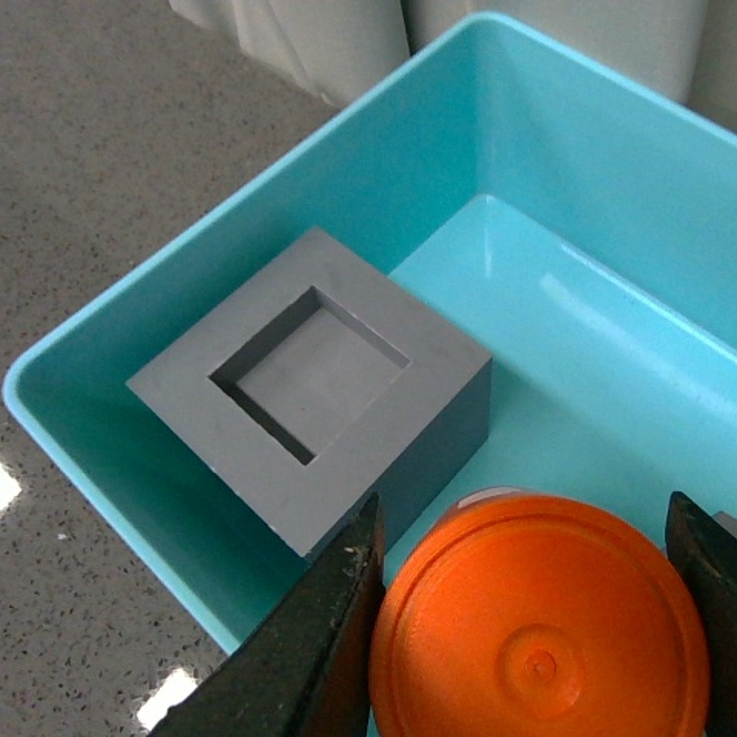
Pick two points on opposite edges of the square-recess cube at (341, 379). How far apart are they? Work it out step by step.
True size: about 9.0 cm
Edge pixels: (233, 489), (418, 301)
Apparent size = sqrt((418 - 233)^2 + (489 - 301)^2) = 264 px
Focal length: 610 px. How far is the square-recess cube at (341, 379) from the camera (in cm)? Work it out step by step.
Distance from the camera = focal length * true size / apparent size = 610 * 9.0 / 264 = 20.8 cm
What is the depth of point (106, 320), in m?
0.20
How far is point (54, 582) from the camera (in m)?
0.26
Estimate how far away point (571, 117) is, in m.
0.27
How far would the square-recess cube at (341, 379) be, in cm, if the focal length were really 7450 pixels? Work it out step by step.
Distance from the camera = focal length * true size / apparent size = 7450 * 9.0 / 264 = 254.0 cm
